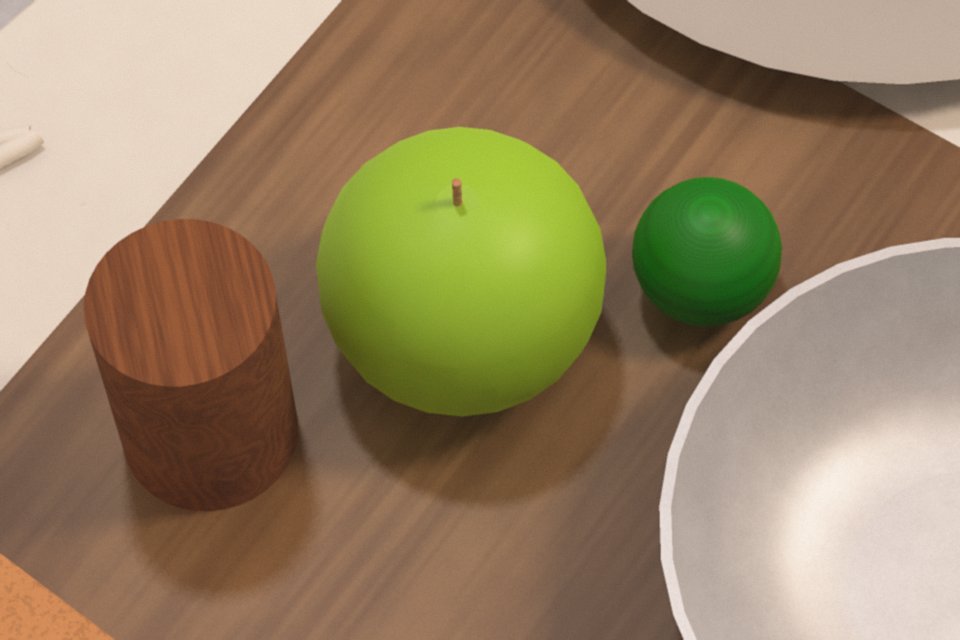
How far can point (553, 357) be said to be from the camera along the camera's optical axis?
0.75 metres

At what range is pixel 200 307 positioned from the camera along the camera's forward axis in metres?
0.72

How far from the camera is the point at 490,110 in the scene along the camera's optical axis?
0.84 meters

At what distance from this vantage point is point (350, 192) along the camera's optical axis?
2.490 feet

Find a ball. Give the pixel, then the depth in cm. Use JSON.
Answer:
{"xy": [707, 251], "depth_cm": 77.2}

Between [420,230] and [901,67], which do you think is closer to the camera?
[420,230]

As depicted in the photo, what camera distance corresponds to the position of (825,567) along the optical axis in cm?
76.4

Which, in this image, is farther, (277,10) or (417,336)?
(277,10)

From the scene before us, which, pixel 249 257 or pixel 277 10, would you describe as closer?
pixel 249 257

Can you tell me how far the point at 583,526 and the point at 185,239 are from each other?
5.48 inches

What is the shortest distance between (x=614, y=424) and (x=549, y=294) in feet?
0.21

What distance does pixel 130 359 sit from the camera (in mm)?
718

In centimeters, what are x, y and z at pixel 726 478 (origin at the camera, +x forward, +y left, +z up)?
(75.8, -6.7, -4.3)

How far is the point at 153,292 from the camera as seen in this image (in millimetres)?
728

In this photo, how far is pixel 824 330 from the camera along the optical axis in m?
0.77

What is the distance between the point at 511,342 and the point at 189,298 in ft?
0.28

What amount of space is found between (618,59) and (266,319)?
18.0 cm

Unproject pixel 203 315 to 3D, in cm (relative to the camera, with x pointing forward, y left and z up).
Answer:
(72.4, 7.2, 0.1)
